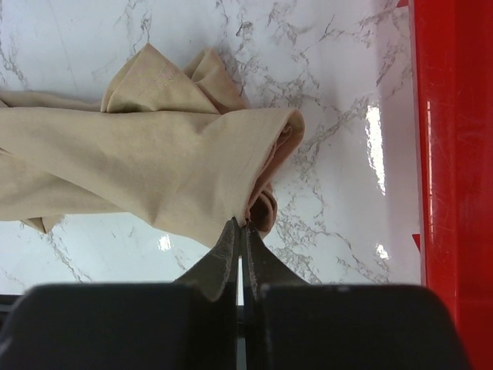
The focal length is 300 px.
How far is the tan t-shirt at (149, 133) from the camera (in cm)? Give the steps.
Actual size ≈ 11.7 cm
Endpoints: (142, 219), (157, 51)
Size in the image = √((157 - 142)² + (219 - 51)²) = 169 px
Depth = focal length × actual size / size in the image = 300 × 11.7 / 169 = 20.8 cm
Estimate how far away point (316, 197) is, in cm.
22.9
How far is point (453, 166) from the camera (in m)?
0.127
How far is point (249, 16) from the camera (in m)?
0.206
